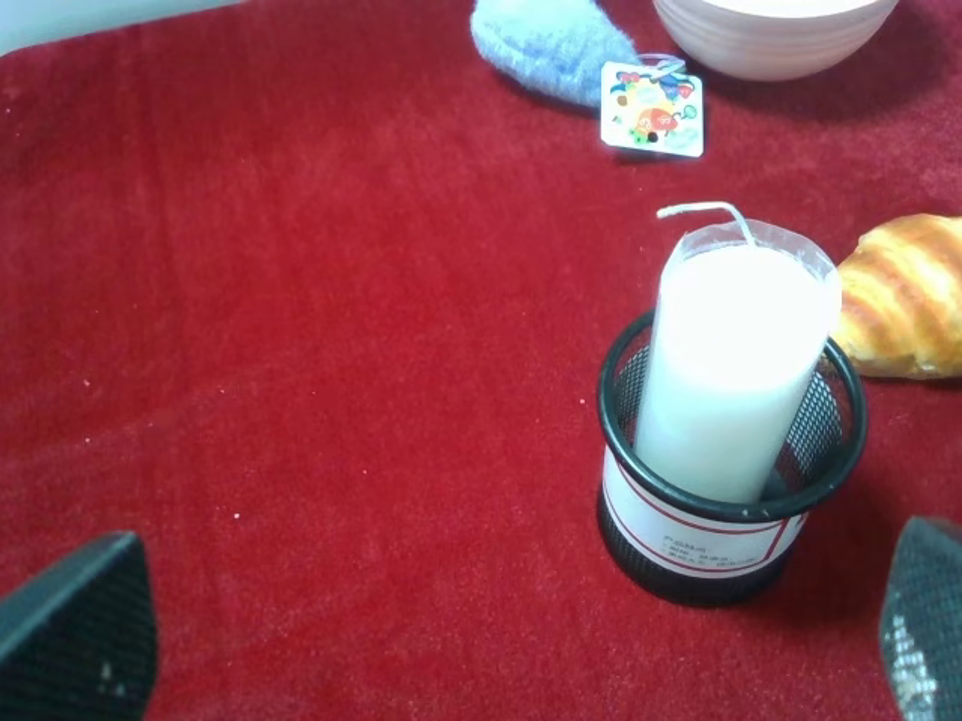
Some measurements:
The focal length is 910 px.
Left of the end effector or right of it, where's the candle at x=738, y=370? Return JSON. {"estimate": "right"}
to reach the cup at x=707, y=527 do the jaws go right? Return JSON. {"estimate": true}
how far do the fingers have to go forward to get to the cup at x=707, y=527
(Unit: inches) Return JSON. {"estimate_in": 6}
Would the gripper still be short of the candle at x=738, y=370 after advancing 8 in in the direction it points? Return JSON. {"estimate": false}
